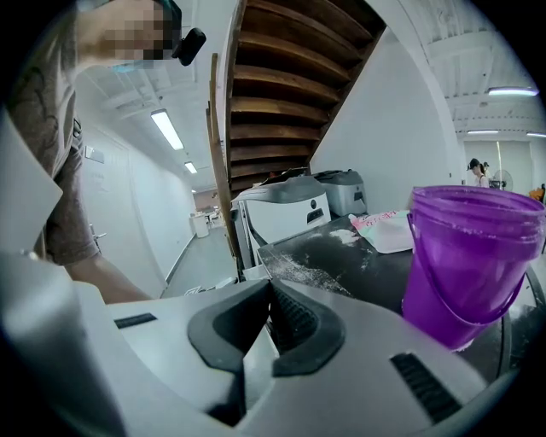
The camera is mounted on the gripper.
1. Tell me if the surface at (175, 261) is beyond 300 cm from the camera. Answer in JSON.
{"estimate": false}
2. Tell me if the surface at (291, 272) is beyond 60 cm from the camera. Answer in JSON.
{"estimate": false}
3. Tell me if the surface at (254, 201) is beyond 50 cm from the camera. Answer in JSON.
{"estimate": true}
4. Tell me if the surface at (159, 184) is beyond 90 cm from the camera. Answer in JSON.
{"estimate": true}
